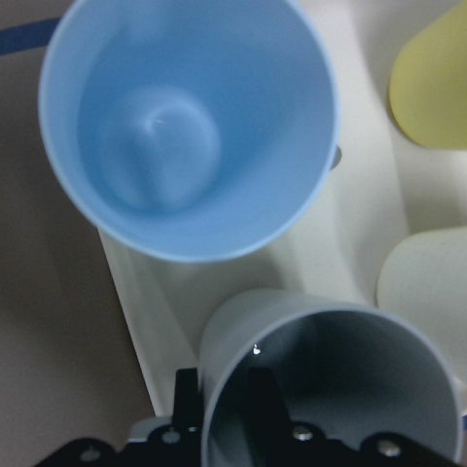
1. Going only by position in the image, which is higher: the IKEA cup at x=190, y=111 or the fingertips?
The IKEA cup at x=190, y=111.
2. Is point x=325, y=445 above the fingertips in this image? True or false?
False.
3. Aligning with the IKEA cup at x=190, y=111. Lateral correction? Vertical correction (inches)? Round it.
left: 0 / up: 4
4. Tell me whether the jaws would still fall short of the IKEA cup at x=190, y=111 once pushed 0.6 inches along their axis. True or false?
True.
